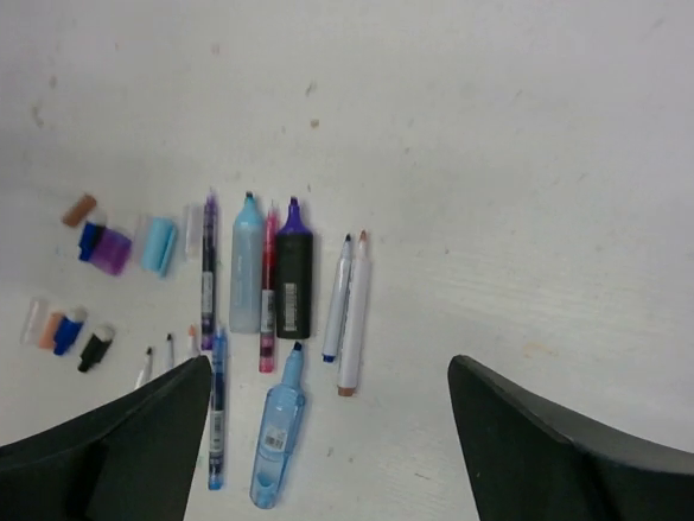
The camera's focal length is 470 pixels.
How far past the fingertips, in the pointing direction, is the pens @ (246, 265), in cm?
=> about 14.3 cm
Which way is the black marker @ (292, 277) from the gripper, left or right?
=> left
from the fingertips, is the pen caps @ (112, 251) under 60 cm away
Reply YES or NO.
=> YES
Robot, how far forward along the tool axis is the black marker @ (292, 277) from your fingertips, in cm?
=> about 12.9 cm
